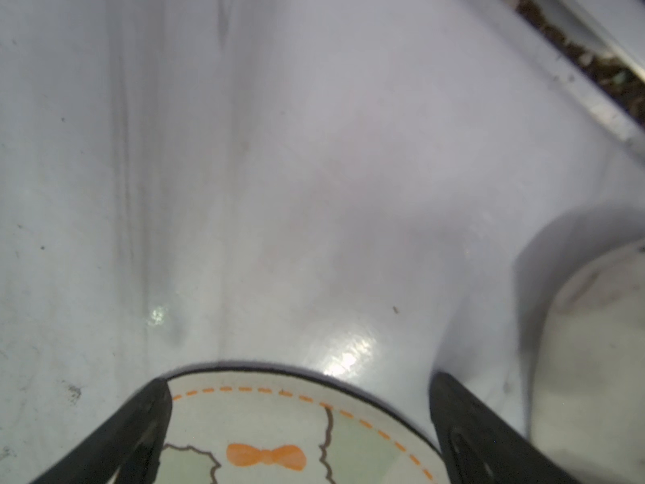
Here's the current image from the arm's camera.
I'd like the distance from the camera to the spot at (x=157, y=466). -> It's roughly 84 mm from the lens.
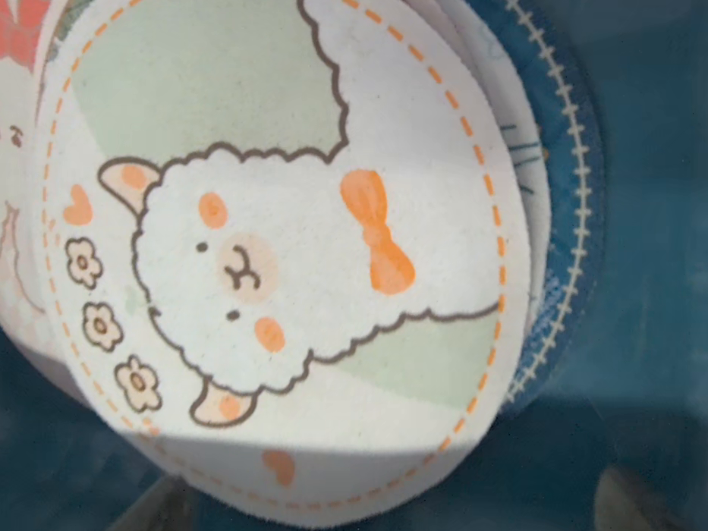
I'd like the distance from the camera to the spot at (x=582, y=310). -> It's roughly 149 mm from the lens.
